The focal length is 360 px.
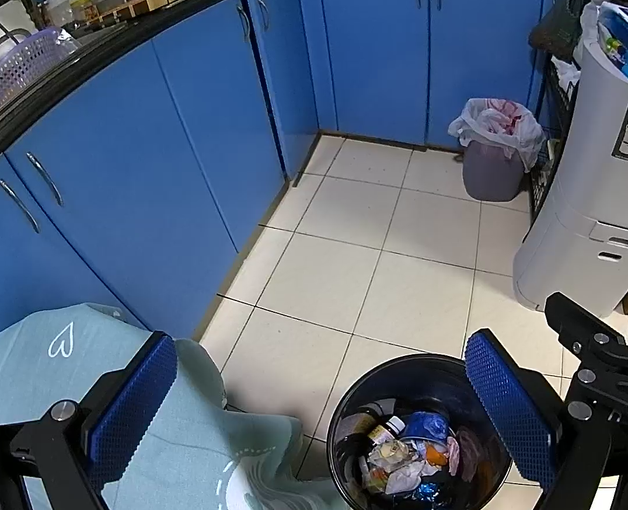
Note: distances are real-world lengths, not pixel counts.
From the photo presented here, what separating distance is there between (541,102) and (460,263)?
671 millimetres

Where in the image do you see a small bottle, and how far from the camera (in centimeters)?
[383,432], 55.7 centimeters

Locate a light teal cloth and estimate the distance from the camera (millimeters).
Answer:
[48, 390], 297 millimeters

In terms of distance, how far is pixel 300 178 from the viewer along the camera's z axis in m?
1.39

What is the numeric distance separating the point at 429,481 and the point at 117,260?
0.72 metres

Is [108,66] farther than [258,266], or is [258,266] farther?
[258,266]

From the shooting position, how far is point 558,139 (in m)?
1.06

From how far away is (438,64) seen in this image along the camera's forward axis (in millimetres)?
1080

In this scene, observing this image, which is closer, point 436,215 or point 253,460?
point 253,460

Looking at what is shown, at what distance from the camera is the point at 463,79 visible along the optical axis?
1.08 m

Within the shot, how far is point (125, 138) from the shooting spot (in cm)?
60.3

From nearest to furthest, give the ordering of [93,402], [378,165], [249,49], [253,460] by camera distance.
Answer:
[93,402], [253,460], [249,49], [378,165]

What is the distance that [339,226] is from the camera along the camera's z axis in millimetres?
1206

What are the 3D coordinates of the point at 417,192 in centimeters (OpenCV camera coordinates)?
(37.5, -22.7, 126.3)

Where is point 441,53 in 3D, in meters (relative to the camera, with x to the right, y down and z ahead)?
(0.437, -0.686, 1.043)

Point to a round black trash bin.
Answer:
(357, 498)

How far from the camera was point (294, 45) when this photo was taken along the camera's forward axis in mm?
1108

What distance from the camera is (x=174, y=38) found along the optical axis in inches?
24.92

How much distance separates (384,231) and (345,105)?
58.1 cm

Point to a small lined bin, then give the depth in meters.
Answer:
[494, 162], 1.047 meters

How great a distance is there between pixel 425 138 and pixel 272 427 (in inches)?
50.31

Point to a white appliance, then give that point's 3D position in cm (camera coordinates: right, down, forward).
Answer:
(620, 191), at (61.6, -12.0, 52.3)
